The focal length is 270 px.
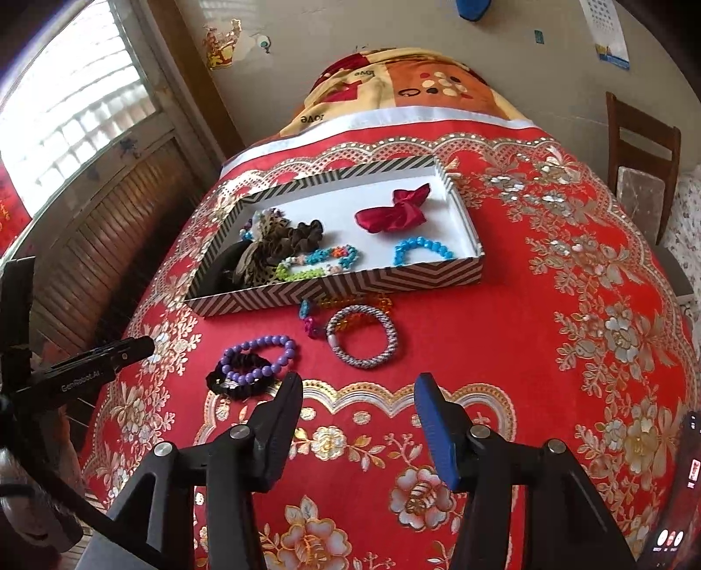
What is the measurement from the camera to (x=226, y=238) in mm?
373

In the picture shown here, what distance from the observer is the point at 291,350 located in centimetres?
23.9

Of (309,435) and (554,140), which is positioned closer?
(309,435)

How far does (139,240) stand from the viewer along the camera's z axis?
0.50 meters

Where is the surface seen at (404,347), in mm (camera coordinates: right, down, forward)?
(43, 30, 222)

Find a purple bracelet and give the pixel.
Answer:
(259, 358)

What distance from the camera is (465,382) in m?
0.19

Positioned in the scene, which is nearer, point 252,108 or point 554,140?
point 554,140

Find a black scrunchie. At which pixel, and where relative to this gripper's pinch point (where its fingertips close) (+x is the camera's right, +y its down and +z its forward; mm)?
(239, 391), offset (-105, 37, 97)

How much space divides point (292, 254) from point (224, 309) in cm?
10.7

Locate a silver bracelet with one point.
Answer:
[362, 336]

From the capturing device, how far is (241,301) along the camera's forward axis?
0.27 meters

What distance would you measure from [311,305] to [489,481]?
0.22m

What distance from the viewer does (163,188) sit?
54.6cm

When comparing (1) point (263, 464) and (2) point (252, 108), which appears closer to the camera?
(1) point (263, 464)

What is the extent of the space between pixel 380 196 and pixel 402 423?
299 mm

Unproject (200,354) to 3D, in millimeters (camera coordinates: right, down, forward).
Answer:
(-178, 50, 278)

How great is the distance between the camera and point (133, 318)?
37.5 centimetres

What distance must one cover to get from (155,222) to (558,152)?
2.988 feet

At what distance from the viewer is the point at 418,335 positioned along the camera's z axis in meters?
0.22
